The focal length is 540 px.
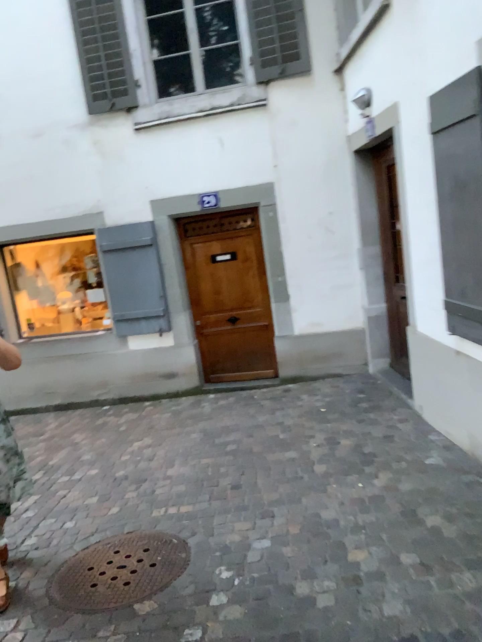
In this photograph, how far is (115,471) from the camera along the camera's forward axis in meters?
4.12

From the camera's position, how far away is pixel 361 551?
2.54 meters

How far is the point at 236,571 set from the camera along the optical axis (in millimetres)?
2555

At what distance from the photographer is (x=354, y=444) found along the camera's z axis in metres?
3.87

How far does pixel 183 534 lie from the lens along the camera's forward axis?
3.01 m

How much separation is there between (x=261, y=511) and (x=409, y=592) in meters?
1.07

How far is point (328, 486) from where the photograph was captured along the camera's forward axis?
128 inches

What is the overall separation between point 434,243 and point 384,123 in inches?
49.2

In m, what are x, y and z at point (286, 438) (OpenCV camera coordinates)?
(0.36, 0.98, 4.21)

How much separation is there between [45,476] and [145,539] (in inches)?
64.3

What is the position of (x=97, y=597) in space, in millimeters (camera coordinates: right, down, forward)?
(-677, 1351, 2564)

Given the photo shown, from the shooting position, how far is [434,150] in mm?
3256

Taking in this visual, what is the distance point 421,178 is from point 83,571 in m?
3.09

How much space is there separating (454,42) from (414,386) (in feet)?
8.28

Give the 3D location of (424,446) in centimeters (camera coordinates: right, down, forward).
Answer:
(124, 89, 362)

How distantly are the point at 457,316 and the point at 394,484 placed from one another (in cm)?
106

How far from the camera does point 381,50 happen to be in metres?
4.08

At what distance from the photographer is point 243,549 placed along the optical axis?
2.74 m
